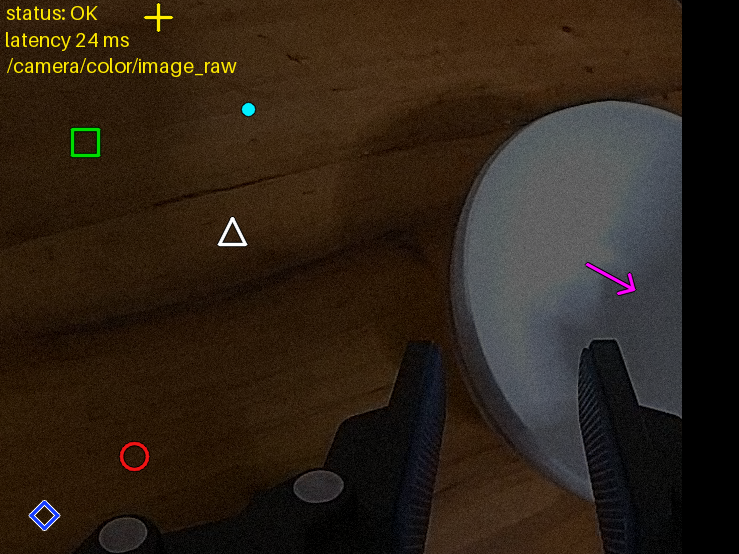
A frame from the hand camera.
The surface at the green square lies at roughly 20.2 centimeters from the camera.
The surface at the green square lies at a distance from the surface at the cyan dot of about 5.7 centimeters.
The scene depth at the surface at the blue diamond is 16.3 centimeters.
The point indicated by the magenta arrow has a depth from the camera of 16.0 centimeters.
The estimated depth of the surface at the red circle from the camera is 17.3 centimeters.
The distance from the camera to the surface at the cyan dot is 21.5 centimeters.
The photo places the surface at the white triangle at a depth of 20.0 centimeters.
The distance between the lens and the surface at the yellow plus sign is 22.2 centimeters.
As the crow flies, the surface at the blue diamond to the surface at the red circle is 3.4 centimeters.
